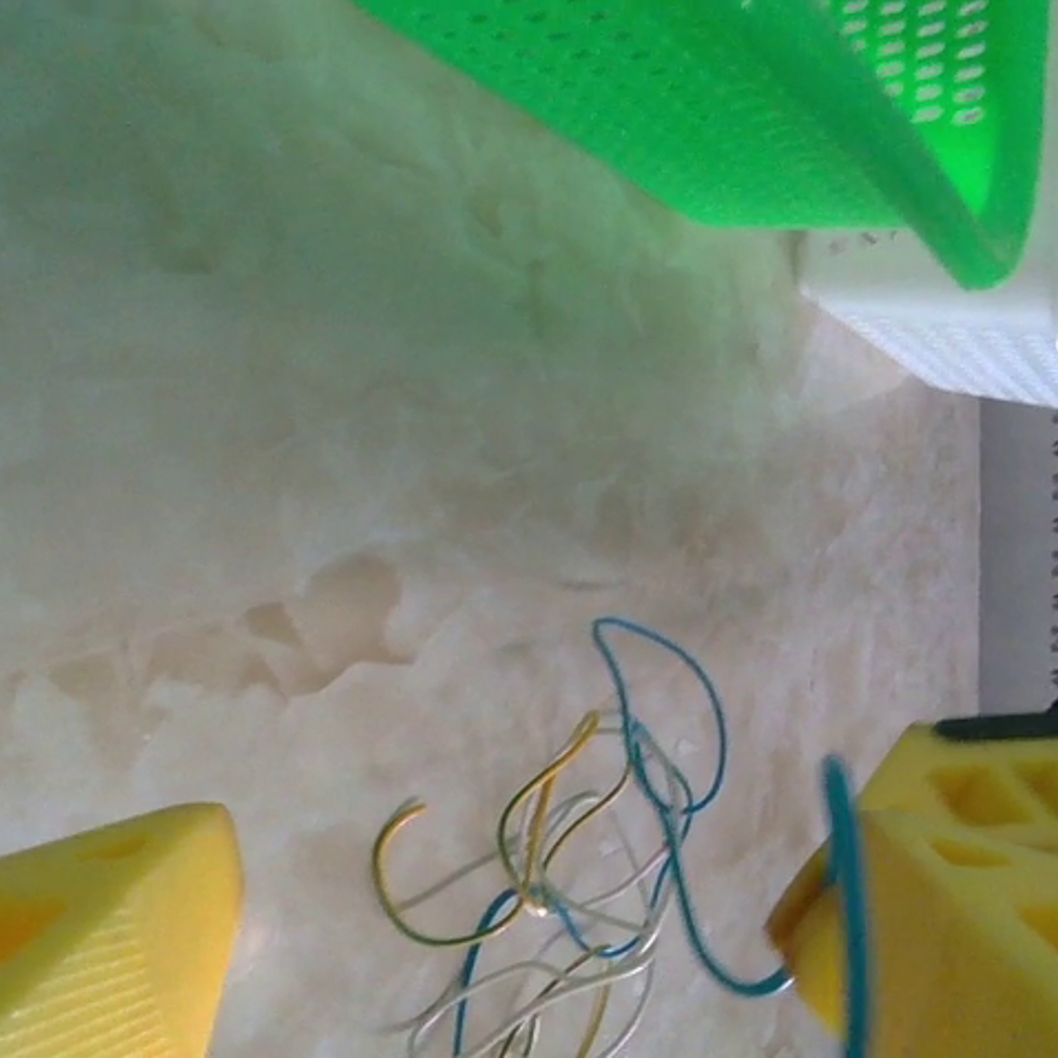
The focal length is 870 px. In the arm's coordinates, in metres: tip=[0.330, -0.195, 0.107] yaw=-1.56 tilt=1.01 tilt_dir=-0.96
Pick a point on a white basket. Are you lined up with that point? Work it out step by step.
White basket: at (1050, 339)
Going straight down, the gripper lands at: (117, 744)
Error right in the picture ≈ 0.259 m
Error up in the picture ≈ 0.109 m
Picture right, in the arm's axes = (cos(yaw), sin(yaw)) = (cos(-1.56), sin(-1.56)) = (0.011, -1.000)
Picture up, in the arm's axes = (-sin(yaw), cos(yaw)) = (1.000, 0.011)
Move = error right · picture right + error up · picture up = 0.259 · (0.011, -1.000) + 0.109 · (1.000, 0.011) = (0.112, -0.258) m
Goal = tip + move = (0.330, -0.195) + (0.112, -0.258) = (0.442, -0.453) m
Distance to move = √(0.112² + (-0.258)²) = 0.281 m
Lined up (within 0.02 m)? 0.281 ≥ 0.02, so no
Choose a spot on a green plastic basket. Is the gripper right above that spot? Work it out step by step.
Green plastic basket: at (760, 111)
Going straight down, the gripper lands at: (117, 744)
Error right in the picture ≈ 0.092 m
Error up in the picture ≈ 0.126 m
Picture right, in the arm's axes = (cos(yaw), sin(yaw)) = (cos(-1.56), sin(-1.56)) = (0.011, -1.000)
Picture up, in the arm's axes = (-sin(yaw), cos(yaw)) = (1.000, 0.011)
Move = error right · picture right + error up · picture up = 0.092 · (0.011, -1.000) + 0.126 · (1.000, 0.011) = (0.127, -0.091) m
Goal = tip + move = (0.330, -0.195) + (0.127, -0.091) = (0.457, -0.286) m
Distance to move = √(0.127² + (-0.091)²) = 0.156 m
Lined up (within 0.02 m)? 0.156 ≥ 0.02, so no
